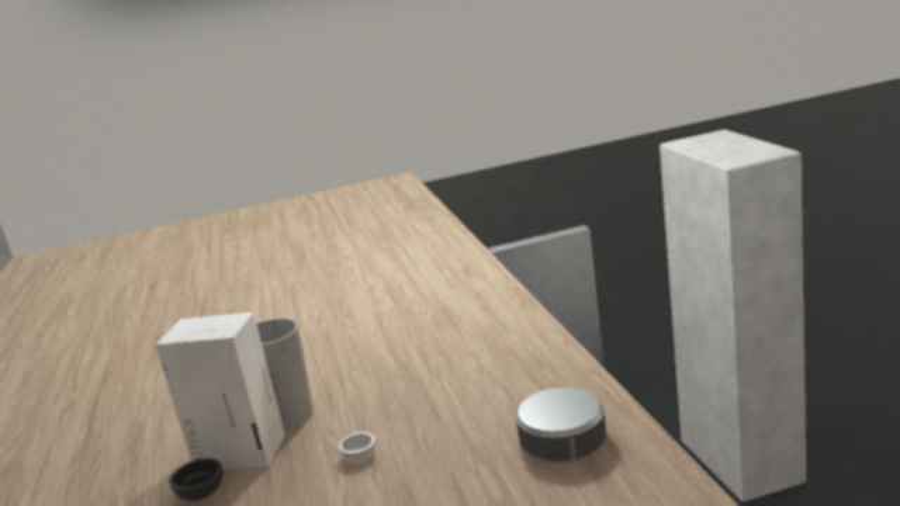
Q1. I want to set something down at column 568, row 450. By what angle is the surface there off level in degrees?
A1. 90

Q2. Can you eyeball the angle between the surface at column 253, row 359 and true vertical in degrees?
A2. 0

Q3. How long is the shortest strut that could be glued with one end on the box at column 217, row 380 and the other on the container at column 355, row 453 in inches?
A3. 3.0

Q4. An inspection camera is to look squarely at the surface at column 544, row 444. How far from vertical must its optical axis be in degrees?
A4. 90

